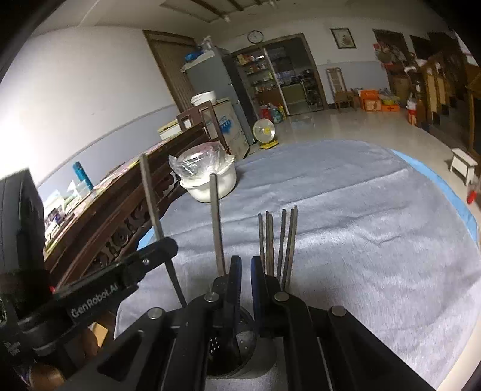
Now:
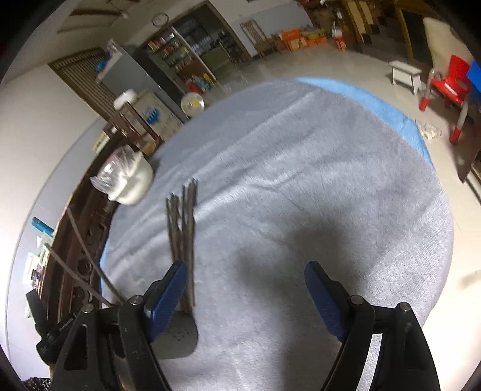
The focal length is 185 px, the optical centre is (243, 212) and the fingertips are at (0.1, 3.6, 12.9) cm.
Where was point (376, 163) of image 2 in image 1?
[448, 245]
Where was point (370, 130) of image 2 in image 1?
[447, 217]
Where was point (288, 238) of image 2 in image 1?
[385, 287]
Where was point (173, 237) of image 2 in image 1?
[265, 254]
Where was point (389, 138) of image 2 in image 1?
[459, 228]
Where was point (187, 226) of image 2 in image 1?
[289, 250]
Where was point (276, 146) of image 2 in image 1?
[378, 207]
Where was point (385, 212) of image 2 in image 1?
[448, 281]
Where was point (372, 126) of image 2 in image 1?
[449, 215]
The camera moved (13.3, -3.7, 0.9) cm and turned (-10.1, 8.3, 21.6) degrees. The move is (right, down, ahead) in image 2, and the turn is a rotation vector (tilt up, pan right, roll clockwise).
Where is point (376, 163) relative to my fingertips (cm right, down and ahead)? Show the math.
Same point in image 1: (448, 245)
Lens distortion: too large to triangulate
Estimated depth ~ 18.9 cm
Right of the camera ~ 17.2 cm
Down from the camera ~ -6.3 cm
From the fingertips = (right, down, depth) - fingertips = (17.2, -6.3, 18.9) - (0.1, 3.6, 12.9) = (17.1, -9.9, 6.0) cm
Between the fingers? no
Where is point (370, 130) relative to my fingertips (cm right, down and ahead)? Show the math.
Same point in image 1: (447, 217)
Lens distortion: too large to triangulate
Estimated depth ~ 20.9 cm
Right of the camera ~ 18.9 cm
Down from the camera ~ -12.3 cm
From the fingertips = (right, down, depth) - fingertips = (18.9, -12.3, 20.9) - (0.1, 3.6, 12.9) = (18.8, -15.9, 8.0) cm
Between the fingers? no
